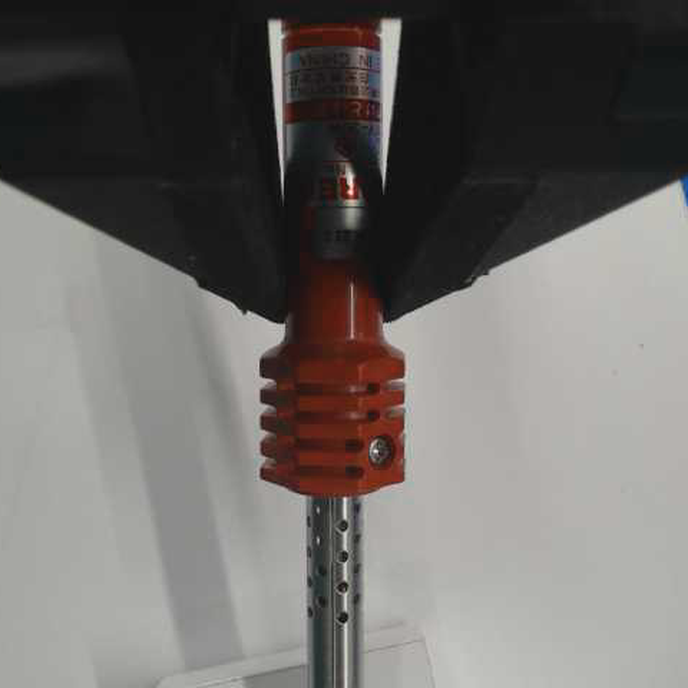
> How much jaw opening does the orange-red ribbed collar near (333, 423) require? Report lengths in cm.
The estimated width of the orange-red ribbed collar near (333, 423) is 2.3 centimetres.
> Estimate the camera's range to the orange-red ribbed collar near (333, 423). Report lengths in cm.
The orange-red ribbed collar near (333, 423) has a depth from the camera of 14.4 centimetres.
